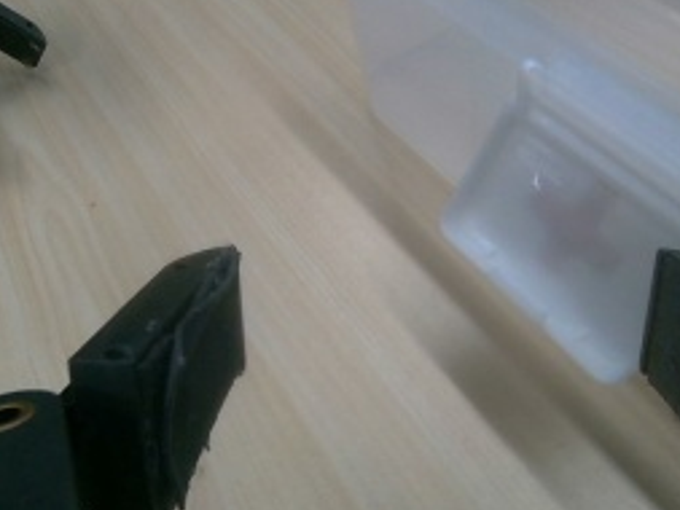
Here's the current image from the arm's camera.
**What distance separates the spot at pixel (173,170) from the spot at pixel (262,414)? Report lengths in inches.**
roughly 5.0in

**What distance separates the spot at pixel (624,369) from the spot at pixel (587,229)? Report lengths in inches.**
roughly 1.4in

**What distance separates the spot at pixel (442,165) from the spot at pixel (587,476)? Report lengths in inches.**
roughly 5.1in

